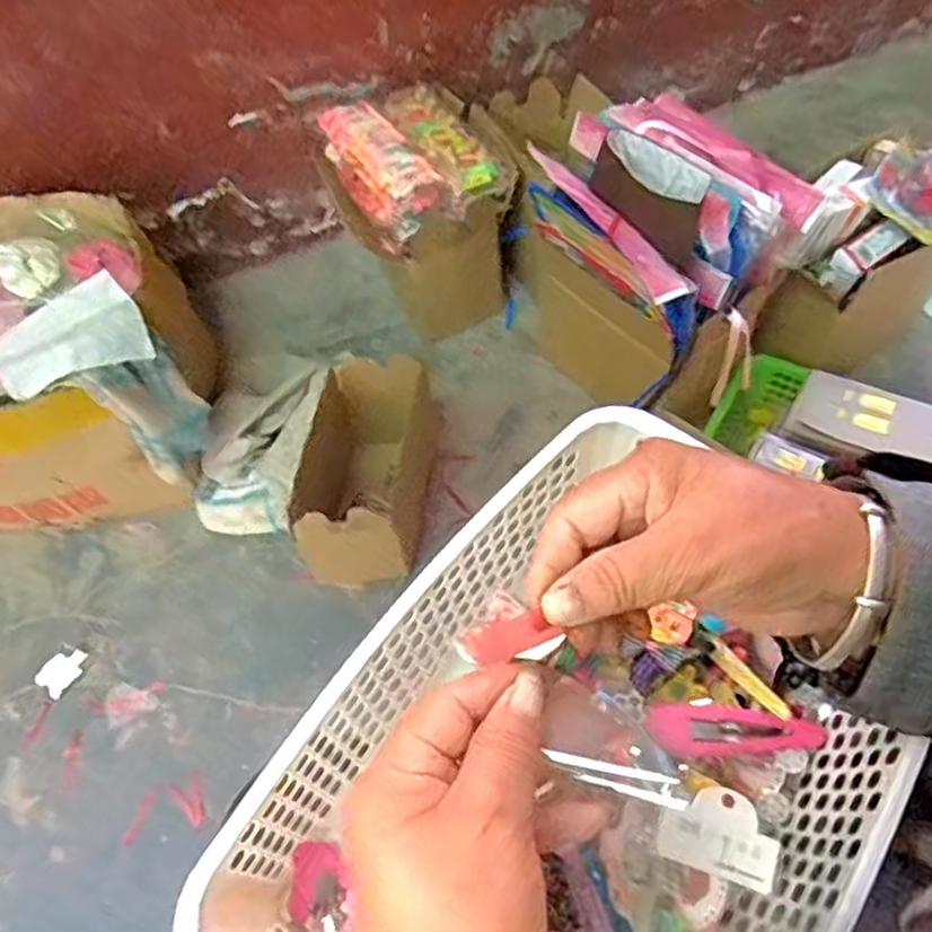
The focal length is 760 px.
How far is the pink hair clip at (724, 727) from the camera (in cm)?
36.4
